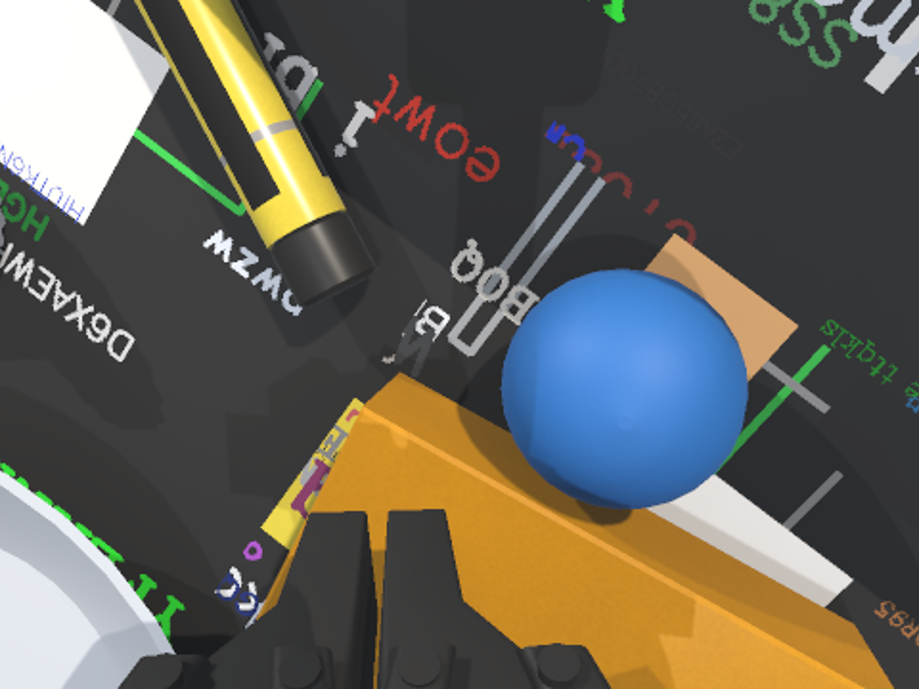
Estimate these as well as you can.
(1) Is the ball leftward or rightward of the gripper?
Solution: right
(2) Is the box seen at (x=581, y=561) leftward or rightward of the gripper?
Solution: right
(3) Is pixel (x=473, y=184) leftward or rightward of the gripper?
Solution: right
(4) How far is pixel (x=401, y=127) from where the fingertips are? [cm] No need to be exact. Digits only.
Solution: 8
(5) Project the fingertip-to-ball vector onto the approach axis: how long is it? [cm] No need to be exact. Digits only.
Solution: 1
(6) From the tips of the fingers, how far forward along the approach axis is the box? [cm] No need to be exact. Digits only.
Solution: 1
(7) Along the approach axis only, how far from the fingertips to pixel (x=473, y=184)? [cm] No need to be exact. Digits only.
Solution: 6
